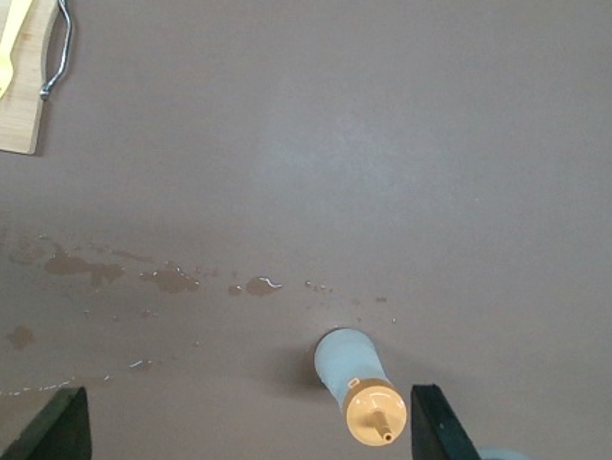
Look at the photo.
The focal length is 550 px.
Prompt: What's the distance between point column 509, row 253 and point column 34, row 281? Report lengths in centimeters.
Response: approx 54.2 cm

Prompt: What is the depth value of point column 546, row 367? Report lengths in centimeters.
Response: 66.8 cm, roughly.

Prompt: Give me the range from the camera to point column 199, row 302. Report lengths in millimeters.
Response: Its depth is about 615 mm.

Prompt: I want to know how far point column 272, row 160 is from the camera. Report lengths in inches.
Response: I'd estimate 24.0 in.

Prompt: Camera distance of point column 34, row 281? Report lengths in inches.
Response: It's roughly 23.4 in from the lens.

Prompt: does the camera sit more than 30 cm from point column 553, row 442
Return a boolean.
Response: True

